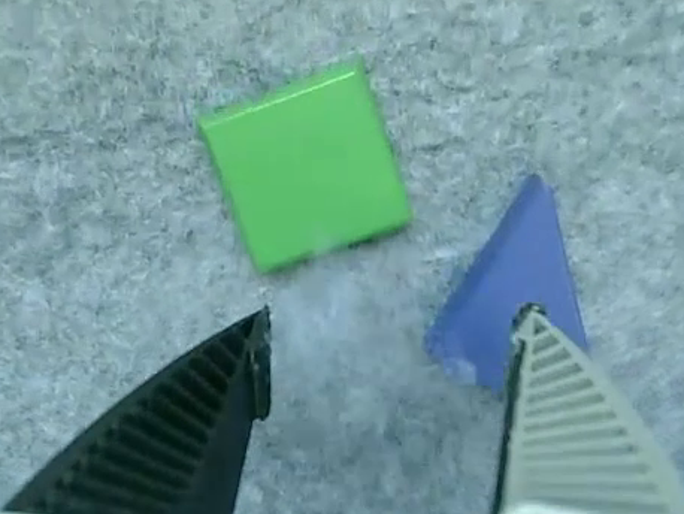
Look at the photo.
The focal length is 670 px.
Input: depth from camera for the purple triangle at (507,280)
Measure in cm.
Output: Approximately 14.6 centimeters.
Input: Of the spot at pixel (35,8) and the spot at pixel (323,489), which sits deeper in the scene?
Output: I'd go with the spot at pixel (323,489).
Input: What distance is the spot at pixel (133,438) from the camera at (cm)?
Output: It's 9.5 centimeters away.
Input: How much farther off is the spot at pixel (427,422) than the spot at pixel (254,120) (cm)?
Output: 3.6 centimeters behind.
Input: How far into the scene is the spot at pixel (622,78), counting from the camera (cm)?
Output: The camera is 13.9 centimeters from the spot at pixel (622,78).
